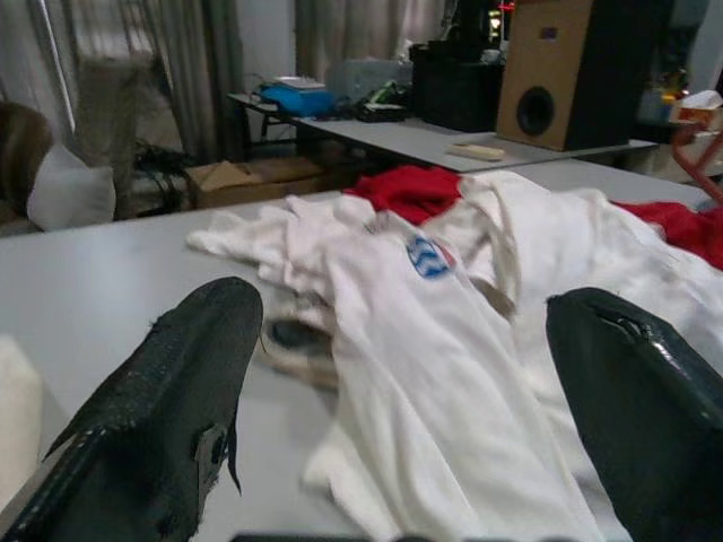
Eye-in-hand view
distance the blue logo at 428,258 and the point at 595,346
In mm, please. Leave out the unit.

268

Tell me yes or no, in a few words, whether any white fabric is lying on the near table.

Yes, white fabric is there.

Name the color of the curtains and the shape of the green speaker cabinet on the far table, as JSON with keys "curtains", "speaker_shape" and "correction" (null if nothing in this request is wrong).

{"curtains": "grey", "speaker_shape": "box", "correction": "The speaker cabinet is not green; it has a brown front and a black side."}

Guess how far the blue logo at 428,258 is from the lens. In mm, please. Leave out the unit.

349

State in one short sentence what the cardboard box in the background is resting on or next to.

The cardboard box is next to the far table, behind the near table.

